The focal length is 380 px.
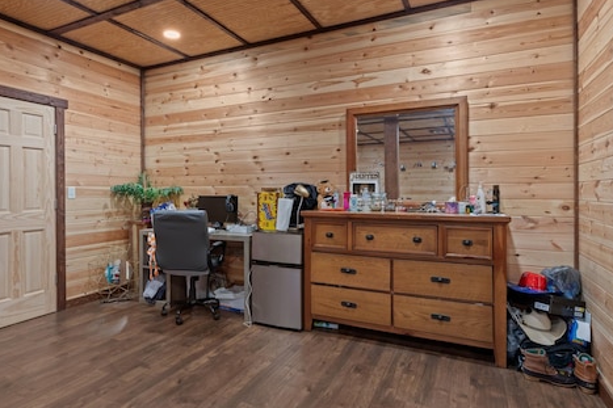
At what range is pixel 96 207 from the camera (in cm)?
411

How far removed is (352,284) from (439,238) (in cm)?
77

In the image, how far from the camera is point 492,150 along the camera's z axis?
129 inches

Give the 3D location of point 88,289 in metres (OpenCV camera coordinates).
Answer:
(-2.43, 0.94, 4.03)

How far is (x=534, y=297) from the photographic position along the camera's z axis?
2765 mm

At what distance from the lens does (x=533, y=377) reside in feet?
8.63

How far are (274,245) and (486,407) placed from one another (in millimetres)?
1876

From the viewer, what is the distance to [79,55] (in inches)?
153

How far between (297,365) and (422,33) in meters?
2.95

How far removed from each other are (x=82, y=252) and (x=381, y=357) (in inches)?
127

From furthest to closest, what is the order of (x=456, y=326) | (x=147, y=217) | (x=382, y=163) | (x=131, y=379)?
(x=147, y=217) → (x=382, y=163) → (x=456, y=326) → (x=131, y=379)

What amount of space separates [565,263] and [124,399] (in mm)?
3206

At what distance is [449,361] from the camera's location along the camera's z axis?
9.38ft

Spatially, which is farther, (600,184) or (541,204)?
(541,204)

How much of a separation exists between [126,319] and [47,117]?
2.16 meters

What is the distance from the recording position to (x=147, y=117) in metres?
4.71

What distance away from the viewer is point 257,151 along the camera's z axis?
415 centimetres

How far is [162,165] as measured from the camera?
4.65 metres

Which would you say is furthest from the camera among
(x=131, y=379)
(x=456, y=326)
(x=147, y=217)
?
(x=147, y=217)

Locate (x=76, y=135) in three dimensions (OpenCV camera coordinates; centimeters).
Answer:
(-249, -74, 387)

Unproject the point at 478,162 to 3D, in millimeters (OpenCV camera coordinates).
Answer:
(1398, -353, 3308)

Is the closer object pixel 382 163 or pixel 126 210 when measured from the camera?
pixel 382 163

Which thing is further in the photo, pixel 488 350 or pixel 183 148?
pixel 183 148
